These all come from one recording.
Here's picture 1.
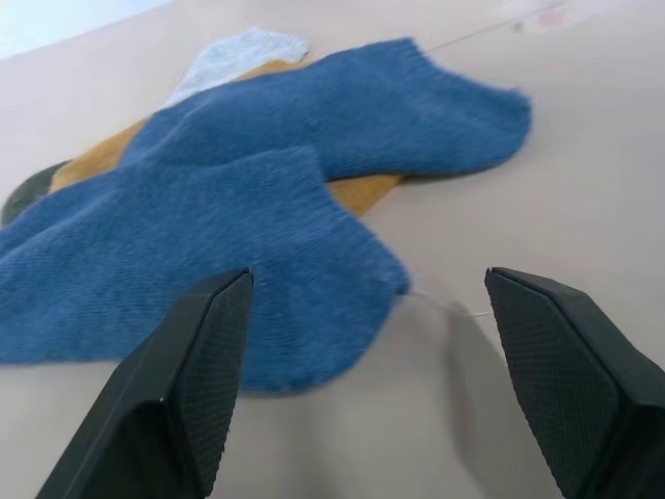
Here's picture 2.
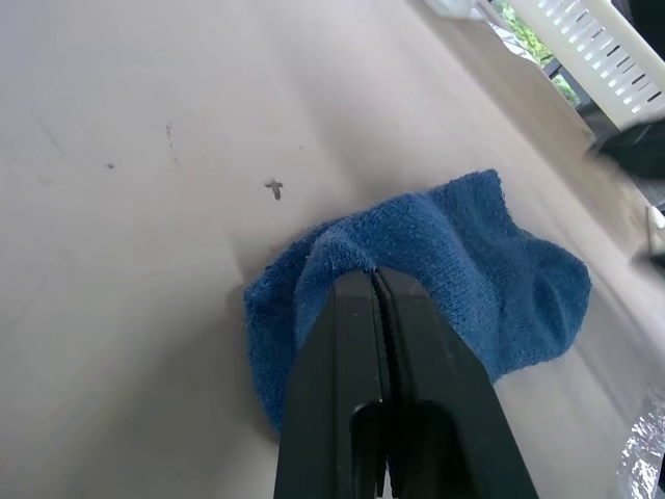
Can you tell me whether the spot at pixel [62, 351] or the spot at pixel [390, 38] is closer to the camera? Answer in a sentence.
Of the spot at pixel [62, 351] and the spot at pixel [390, 38], the camera is closer to the spot at pixel [62, 351].
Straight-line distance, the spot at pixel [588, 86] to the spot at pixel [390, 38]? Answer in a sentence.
The distance of the spot at pixel [588, 86] from the spot at pixel [390, 38] is about 0.173 meters.
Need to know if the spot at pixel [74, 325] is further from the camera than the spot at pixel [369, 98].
no
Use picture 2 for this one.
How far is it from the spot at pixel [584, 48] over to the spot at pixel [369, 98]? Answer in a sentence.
The straight-line distance between the spot at pixel [584, 48] and the spot at pixel [369, 98] is 0.215 meters.
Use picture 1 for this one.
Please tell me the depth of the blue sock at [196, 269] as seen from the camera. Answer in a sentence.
The depth of the blue sock at [196, 269] is 0.128 meters.
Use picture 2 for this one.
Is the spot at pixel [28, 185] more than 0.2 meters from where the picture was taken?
no
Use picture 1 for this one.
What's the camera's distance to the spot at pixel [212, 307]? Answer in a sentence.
Looking through the camera, the spot at pixel [212, 307] is about 0.075 meters away.
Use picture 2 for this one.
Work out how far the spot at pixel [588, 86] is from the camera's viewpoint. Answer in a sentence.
The z-distance from the camera to the spot at pixel [588, 86] is 0.320 meters.
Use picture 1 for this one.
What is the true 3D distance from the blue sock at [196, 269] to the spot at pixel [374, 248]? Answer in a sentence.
The 3D distance between the blue sock at [196, 269] and the spot at pixel [374, 248] comes to 0.056 meters.
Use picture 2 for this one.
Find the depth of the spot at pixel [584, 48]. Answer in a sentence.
The spot at pixel [584, 48] has a depth from the camera of 0.308 meters.
